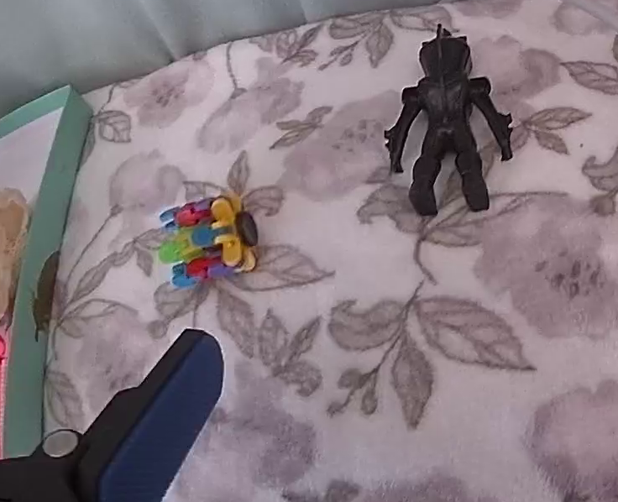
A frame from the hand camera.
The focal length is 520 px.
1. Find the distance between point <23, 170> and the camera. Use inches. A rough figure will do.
about 15 inches
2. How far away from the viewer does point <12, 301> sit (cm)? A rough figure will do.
about 27 centimeters
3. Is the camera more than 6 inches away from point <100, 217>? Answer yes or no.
yes
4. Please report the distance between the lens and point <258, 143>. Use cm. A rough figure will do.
about 29 centimeters
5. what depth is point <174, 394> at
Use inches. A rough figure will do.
about 4 inches
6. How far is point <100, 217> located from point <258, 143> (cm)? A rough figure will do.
about 12 centimeters
